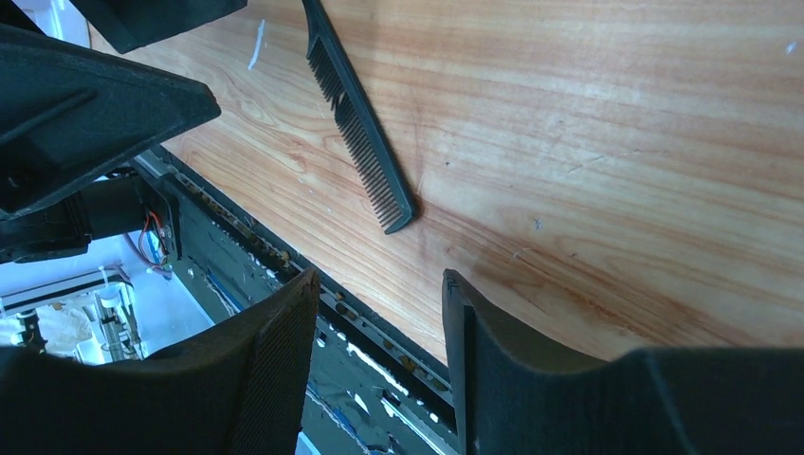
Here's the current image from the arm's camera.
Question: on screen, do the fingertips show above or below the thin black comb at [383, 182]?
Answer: Below.

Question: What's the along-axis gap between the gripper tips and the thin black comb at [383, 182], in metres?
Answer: Approx. 0.043 m.

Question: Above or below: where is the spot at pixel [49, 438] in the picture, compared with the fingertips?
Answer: Below.

